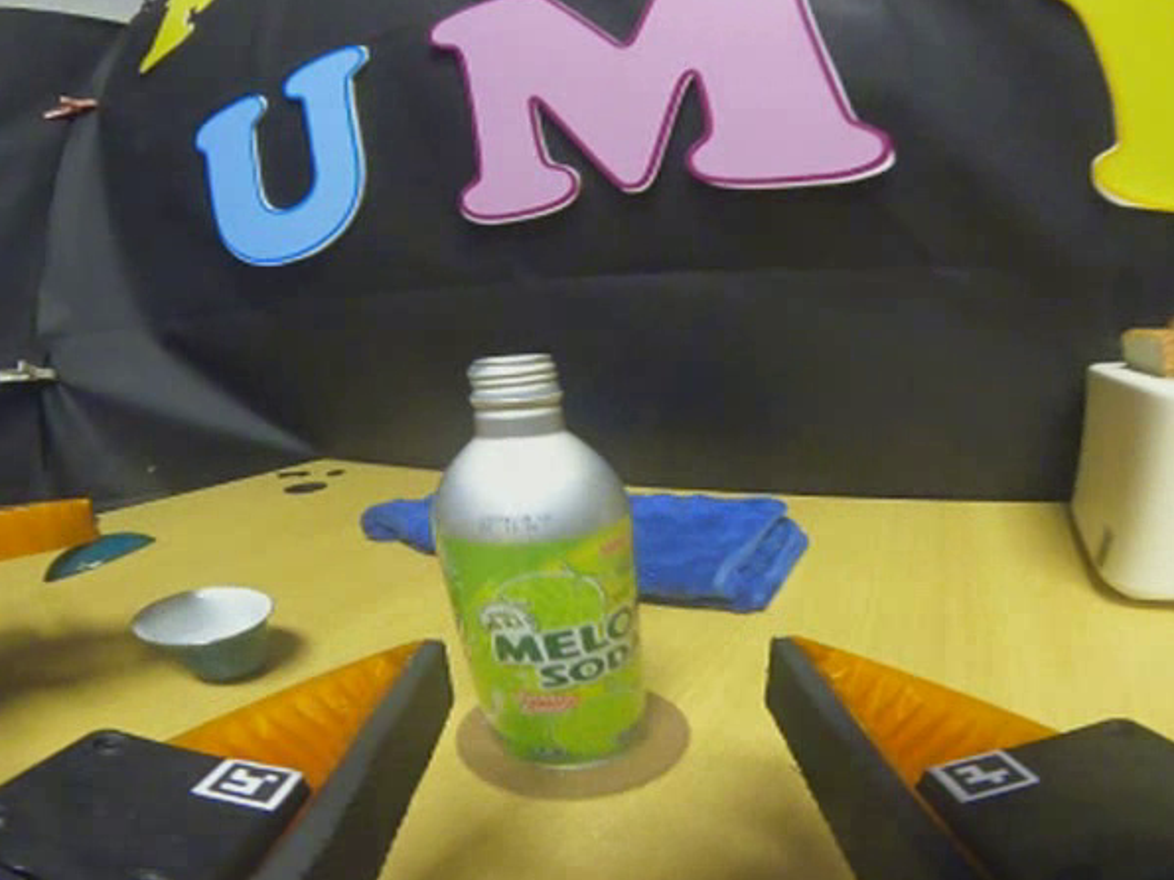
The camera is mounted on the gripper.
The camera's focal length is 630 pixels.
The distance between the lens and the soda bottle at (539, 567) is 18 centimeters.
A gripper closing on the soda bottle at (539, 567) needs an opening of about 6 centimeters.
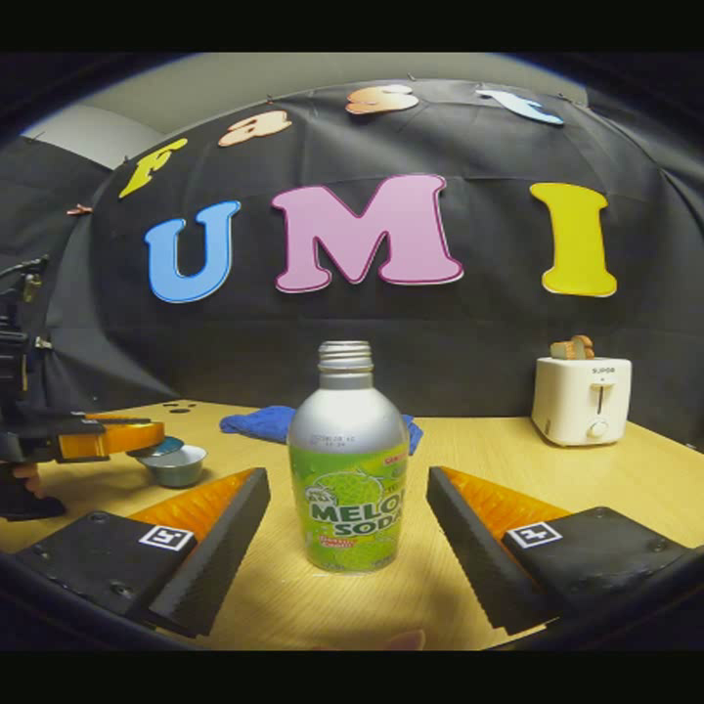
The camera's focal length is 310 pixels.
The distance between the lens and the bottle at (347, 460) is 14 centimeters.
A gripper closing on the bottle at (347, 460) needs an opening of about 6 centimeters.
